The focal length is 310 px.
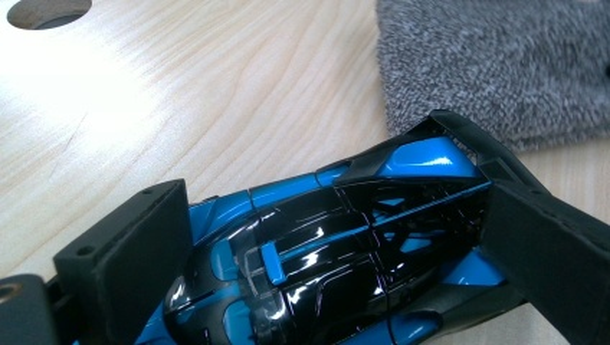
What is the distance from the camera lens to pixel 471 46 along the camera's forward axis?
13.6 centimetres

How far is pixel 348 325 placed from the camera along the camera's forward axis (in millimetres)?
81

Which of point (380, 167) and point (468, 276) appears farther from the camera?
point (380, 167)

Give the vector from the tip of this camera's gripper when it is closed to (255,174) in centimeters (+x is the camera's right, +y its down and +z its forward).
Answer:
(-3.2, -0.7, 2.5)

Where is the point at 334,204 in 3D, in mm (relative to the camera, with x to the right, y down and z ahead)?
(9, 10, 94)

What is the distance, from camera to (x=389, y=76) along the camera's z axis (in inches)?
5.77

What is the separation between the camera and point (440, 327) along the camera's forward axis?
0.273ft

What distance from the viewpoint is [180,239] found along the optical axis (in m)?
0.08

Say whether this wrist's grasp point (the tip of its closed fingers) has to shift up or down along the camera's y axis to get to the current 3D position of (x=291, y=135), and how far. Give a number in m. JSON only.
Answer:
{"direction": "up", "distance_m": 0.025}

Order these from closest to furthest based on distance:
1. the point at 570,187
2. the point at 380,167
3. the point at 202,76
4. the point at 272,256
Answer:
1. the point at 272,256
2. the point at 380,167
3. the point at 570,187
4. the point at 202,76

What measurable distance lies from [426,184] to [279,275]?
5.8 centimetres

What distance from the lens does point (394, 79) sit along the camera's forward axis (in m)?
0.14

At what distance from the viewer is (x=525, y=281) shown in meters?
0.07

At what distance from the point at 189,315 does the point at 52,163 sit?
0.357 ft

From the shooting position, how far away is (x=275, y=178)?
0.14 meters

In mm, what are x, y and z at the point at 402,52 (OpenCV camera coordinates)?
(45, -56, 145)

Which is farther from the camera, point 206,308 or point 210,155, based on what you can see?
point 210,155

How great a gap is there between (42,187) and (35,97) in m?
0.06

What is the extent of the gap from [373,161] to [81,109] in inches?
5.77

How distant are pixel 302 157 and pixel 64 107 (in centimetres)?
12.4

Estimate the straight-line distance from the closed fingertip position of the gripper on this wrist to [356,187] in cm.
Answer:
1.6

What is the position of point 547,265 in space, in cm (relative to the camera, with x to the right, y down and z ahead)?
(5.0, 1.9, 6.4)

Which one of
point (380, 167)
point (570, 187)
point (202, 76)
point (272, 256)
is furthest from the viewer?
point (202, 76)

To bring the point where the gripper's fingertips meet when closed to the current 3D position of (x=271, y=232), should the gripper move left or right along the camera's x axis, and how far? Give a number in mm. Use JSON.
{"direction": "left", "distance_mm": 19}

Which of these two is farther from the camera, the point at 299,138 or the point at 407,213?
the point at 299,138

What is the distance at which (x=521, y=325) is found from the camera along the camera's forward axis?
10.8cm
